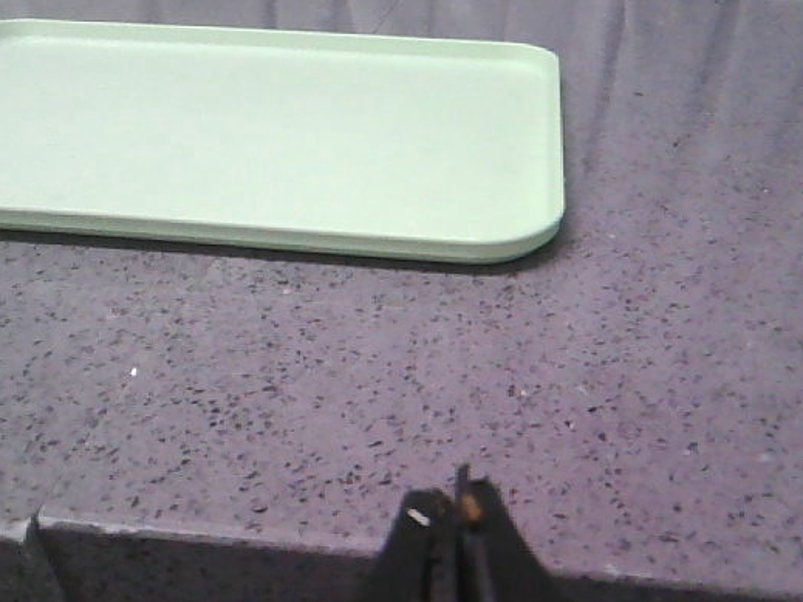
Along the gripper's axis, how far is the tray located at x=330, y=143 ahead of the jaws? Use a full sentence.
In the gripper's forward direction, the gap from the tips to the tray measures 27.7 centimetres.
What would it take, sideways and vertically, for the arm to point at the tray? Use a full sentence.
To face the tray head-on, the hand should translate 5.7 centimetres to the left and 3.0 centimetres up.
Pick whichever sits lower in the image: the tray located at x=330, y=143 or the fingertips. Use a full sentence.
The fingertips are lower in the image.
